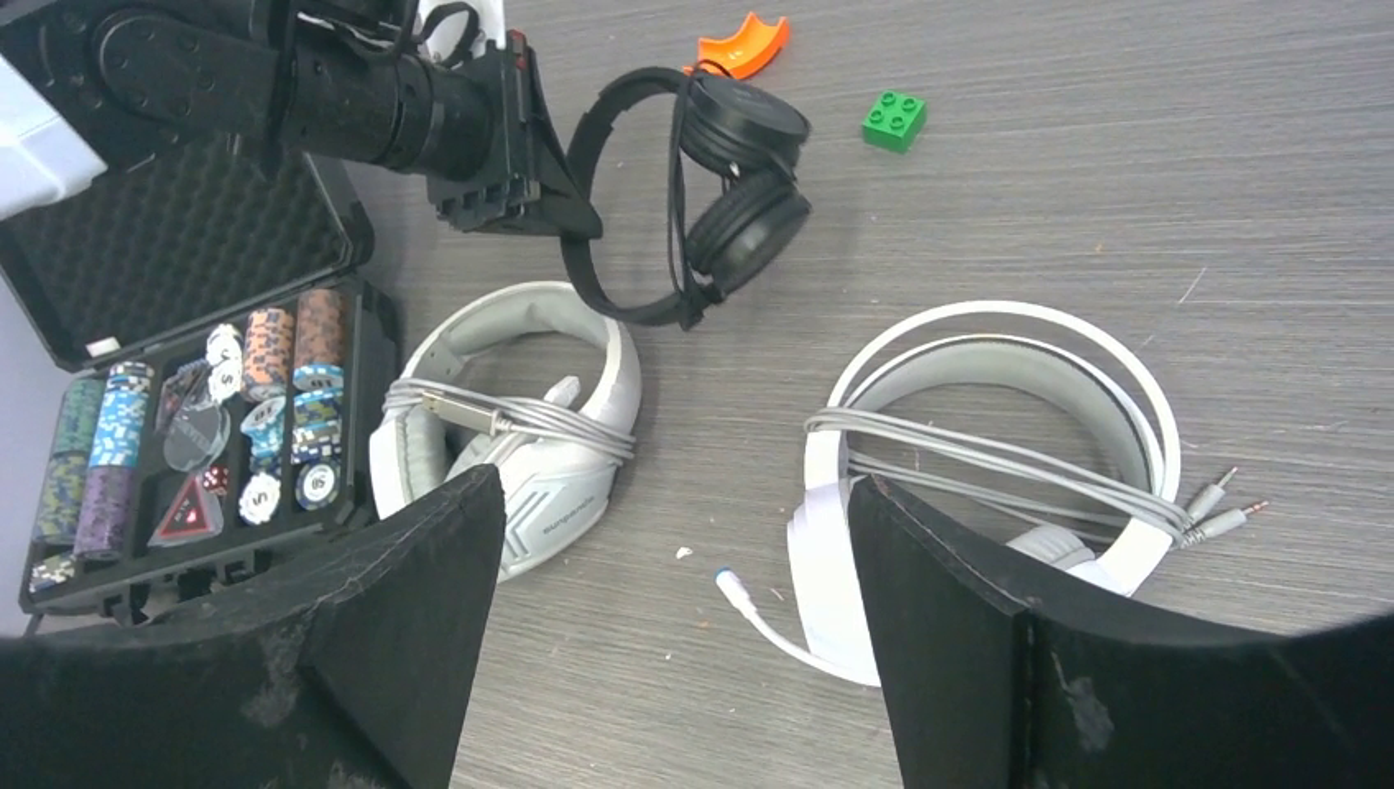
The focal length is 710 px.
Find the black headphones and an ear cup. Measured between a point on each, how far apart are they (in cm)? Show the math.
Black headphones: pixel (738, 130), depth ≈ 36.1 cm
Ear cup: pixel (752, 221), depth ≈ 37.2 cm
Offset in the image plane ≈ 4.4 cm
Depth offset = 37.2 − 36.1 = 1.1 cm
Distance = √(offset in the image plane² + depth offset²) = √(4.4² + 1.1²) = 4.5 cm
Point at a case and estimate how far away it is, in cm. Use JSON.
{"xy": [191, 242], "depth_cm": 60.7}
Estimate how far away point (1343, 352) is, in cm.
37.1
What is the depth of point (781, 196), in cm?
37.5
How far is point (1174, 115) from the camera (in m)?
0.44
